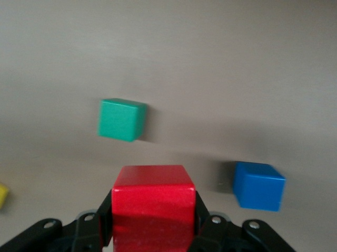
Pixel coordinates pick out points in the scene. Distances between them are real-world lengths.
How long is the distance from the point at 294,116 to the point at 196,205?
0.230 metres

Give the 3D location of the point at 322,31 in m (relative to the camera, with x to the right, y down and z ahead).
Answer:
(0.199, -0.125, 0.263)

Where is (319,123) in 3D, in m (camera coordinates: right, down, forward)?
(0.210, -0.005, 0.283)

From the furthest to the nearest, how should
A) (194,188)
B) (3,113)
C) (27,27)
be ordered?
1. (3,113)
2. (27,27)
3. (194,188)

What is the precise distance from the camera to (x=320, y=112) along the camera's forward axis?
0.281 meters

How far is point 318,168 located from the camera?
294 mm

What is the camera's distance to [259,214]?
31.5 centimetres

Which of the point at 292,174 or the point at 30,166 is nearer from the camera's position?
the point at 292,174

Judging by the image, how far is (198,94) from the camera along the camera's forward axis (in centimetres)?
29.2

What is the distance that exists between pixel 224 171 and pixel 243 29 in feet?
0.668

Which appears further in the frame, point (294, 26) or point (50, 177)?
point (50, 177)

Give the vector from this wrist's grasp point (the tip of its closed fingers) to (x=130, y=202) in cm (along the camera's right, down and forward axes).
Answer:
(-1.3, -1.4, -4.0)

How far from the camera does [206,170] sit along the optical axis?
310mm

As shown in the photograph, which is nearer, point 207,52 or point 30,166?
point 207,52

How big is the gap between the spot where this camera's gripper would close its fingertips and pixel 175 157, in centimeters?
14.9

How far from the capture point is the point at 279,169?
30.0 cm

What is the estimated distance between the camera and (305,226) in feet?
1.021

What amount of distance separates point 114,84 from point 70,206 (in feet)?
0.722

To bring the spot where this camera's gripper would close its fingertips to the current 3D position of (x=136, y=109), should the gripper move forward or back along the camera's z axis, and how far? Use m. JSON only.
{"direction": "forward", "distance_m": 0.089}

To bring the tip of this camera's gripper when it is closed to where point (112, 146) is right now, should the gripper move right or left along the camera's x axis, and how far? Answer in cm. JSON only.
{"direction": "left", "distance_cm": 7.9}

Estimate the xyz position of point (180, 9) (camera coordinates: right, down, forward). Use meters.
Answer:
(0.014, -0.160, 0.274)

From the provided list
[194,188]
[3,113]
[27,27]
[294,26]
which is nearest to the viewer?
[194,188]

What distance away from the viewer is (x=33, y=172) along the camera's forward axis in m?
0.338

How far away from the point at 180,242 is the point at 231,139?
0.199 metres

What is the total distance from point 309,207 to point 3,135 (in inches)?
19.57

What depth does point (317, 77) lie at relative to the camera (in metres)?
0.273

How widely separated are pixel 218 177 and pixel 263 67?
0.561ft
